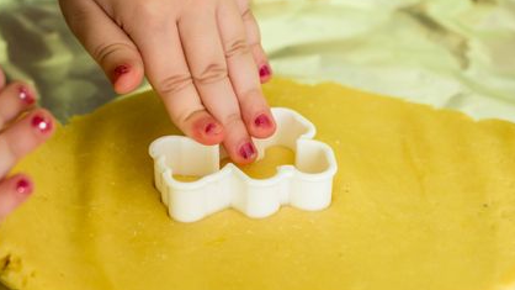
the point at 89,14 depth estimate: 0.475 m
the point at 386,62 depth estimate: 0.597 m
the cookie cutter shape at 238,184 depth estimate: 0.466 m
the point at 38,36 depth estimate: 0.617 m
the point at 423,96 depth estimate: 0.569 m
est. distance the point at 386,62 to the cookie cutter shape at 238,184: 0.160 m
